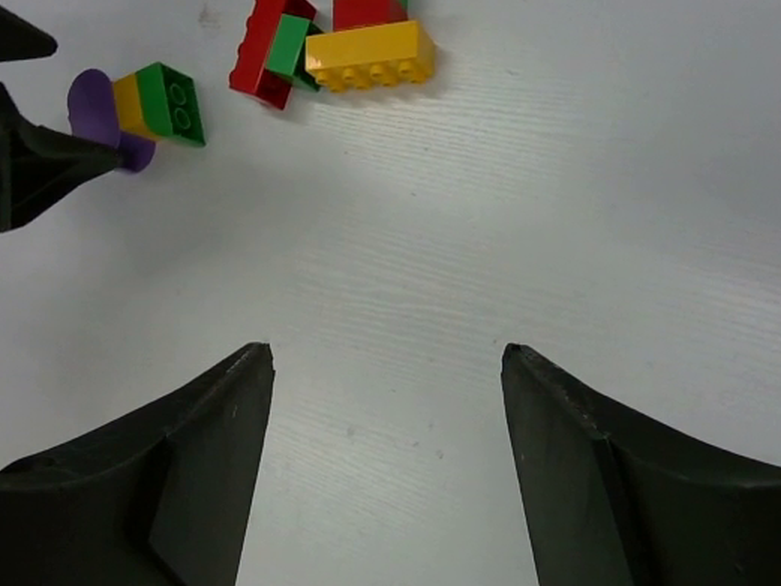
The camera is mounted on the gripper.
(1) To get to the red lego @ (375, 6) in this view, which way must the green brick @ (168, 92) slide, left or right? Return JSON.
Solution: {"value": "right"}
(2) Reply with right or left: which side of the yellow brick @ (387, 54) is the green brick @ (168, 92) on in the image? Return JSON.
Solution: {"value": "left"}
